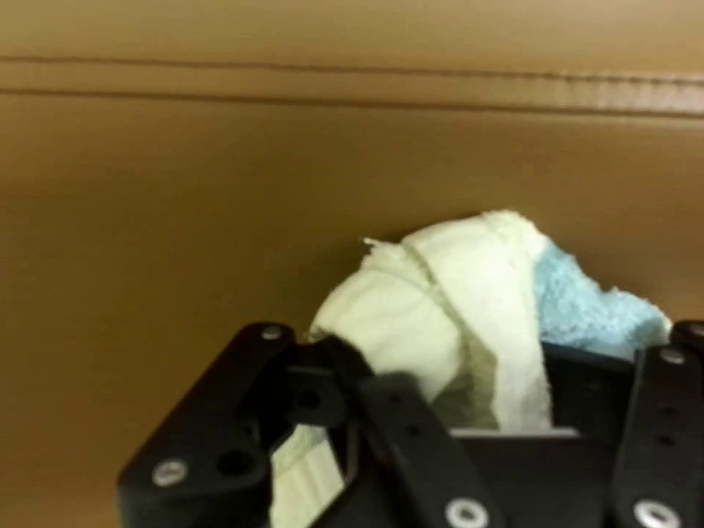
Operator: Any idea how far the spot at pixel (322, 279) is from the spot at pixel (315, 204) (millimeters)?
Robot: 22 mm
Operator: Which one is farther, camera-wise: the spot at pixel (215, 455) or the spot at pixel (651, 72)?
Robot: the spot at pixel (651, 72)
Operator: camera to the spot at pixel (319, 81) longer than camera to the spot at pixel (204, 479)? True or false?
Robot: true
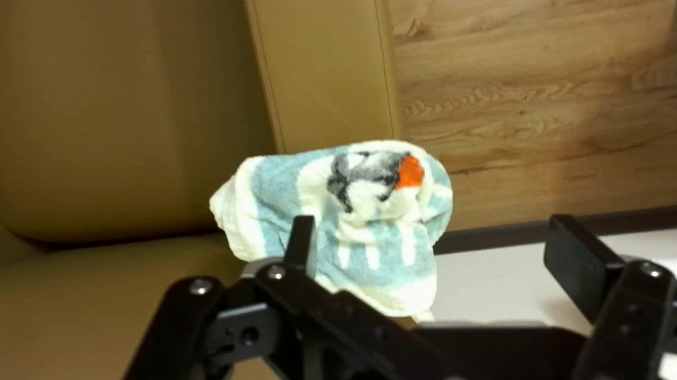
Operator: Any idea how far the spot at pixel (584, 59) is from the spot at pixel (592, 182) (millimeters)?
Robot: 288 mm
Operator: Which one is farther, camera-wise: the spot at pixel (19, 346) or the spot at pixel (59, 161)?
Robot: the spot at pixel (59, 161)
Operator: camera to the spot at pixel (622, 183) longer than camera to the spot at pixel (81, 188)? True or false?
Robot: true
